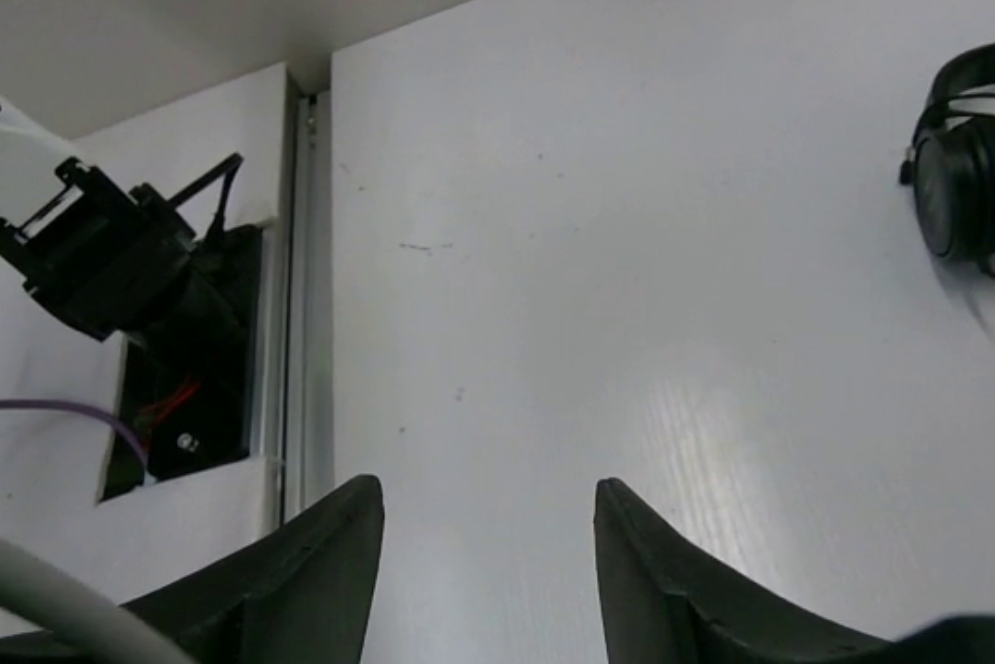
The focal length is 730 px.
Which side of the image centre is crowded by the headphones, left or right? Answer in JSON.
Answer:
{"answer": "right"}
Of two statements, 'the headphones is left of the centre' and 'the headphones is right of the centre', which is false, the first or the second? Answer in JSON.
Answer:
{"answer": "the first"}
